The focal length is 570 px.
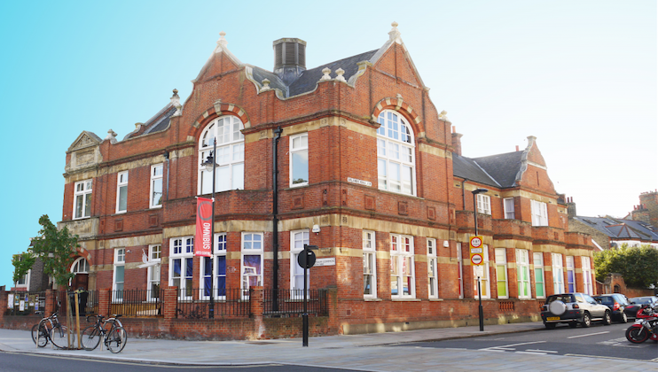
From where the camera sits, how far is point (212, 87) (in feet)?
84.8

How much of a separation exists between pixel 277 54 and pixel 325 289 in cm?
1400

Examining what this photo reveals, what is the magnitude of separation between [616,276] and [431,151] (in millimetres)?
32428

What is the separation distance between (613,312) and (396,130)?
1439cm

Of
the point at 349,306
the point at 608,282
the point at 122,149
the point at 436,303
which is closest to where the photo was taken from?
the point at 349,306

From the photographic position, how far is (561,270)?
36719 mm

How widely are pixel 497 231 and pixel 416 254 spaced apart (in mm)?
9400

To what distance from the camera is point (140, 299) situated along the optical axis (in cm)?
2330

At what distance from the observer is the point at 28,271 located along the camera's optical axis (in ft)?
131

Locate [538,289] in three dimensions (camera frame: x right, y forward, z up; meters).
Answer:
(12.67, 34.44, -6.24)

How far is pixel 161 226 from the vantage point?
26.8 meters

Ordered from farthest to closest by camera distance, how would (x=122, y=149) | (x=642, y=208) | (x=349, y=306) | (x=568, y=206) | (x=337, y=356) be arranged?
(x=642, y=208), (x=568, y=206), (x=122, y=149), (x=349, y=306), (x=337, y=356)

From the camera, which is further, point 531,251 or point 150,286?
point 531,251

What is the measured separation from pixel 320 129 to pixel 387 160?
3.75m

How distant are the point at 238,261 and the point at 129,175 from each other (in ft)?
35.0

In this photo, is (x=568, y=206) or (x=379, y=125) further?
(x=568, y=206)

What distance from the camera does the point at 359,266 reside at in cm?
2212

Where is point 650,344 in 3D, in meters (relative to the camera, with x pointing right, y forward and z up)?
(8.76, 15.54, -4.34)

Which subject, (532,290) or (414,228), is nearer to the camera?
(414,228)

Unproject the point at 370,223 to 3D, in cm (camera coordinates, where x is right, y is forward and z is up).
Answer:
(166, 2297, -152)

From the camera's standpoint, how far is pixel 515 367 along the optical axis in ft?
36.6

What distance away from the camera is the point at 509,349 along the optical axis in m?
14.8

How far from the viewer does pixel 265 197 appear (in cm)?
2327
